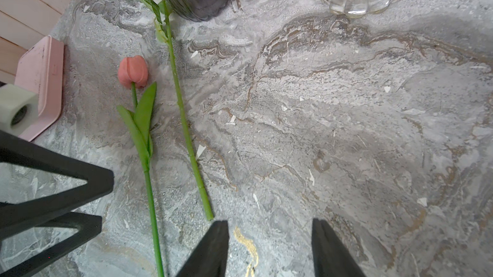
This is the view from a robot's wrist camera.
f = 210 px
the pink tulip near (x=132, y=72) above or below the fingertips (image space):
above
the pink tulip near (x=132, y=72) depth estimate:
29.2 centimetres
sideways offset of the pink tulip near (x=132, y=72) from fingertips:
left: 19.1 centimetres
